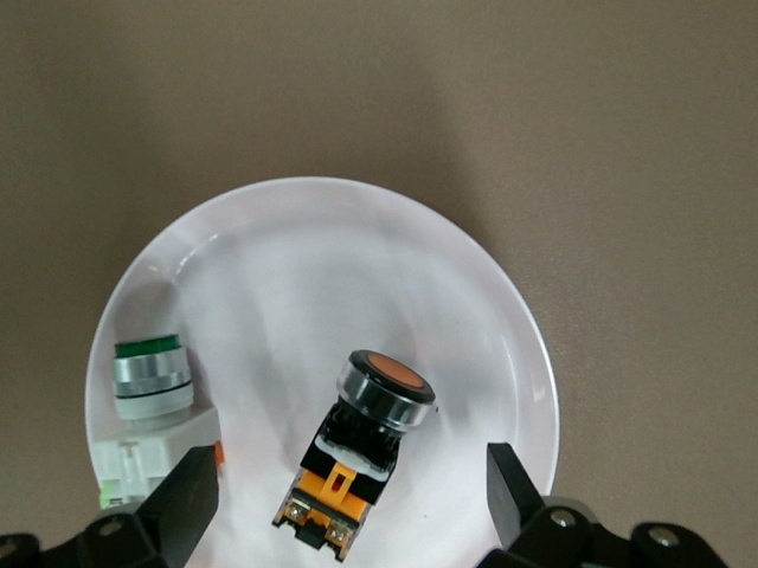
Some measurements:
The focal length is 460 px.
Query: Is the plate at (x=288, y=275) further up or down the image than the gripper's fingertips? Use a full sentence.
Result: In the image, the plate at (x=288, y=275) appears further up.
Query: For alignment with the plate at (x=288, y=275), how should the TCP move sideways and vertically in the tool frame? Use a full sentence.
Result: To line the gripper up with the plate, it should move 0.03 metres to the left and 0.06 metres up.
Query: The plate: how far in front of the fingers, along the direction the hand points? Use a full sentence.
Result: Ignoring sideways offset, the plate is ahead of the fingertips along the approach axis by 0.03 metres.
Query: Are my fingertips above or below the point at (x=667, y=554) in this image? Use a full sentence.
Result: The fingertips appear above the point at (x=667, y=554) in the image.
